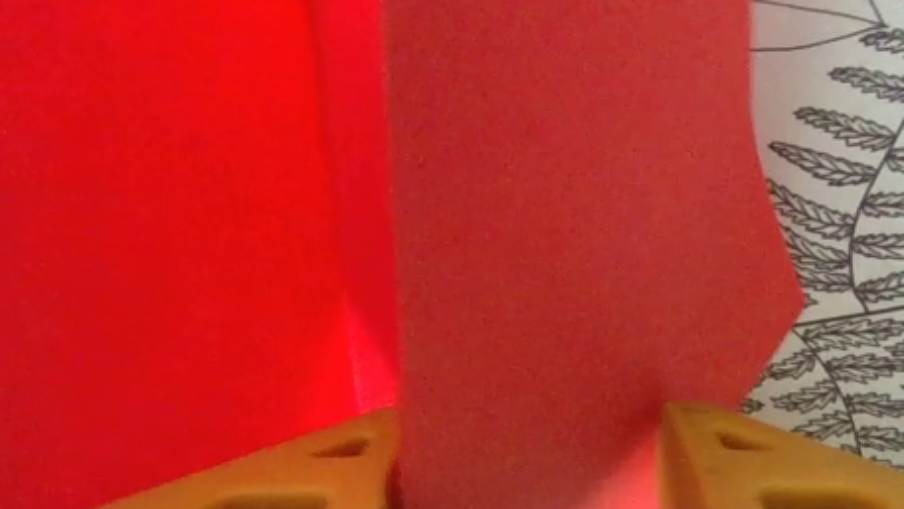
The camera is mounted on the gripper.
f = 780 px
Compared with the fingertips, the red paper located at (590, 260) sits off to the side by 0.5 centimetres right.
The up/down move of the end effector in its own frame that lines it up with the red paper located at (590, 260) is 2.9 centimetres up.
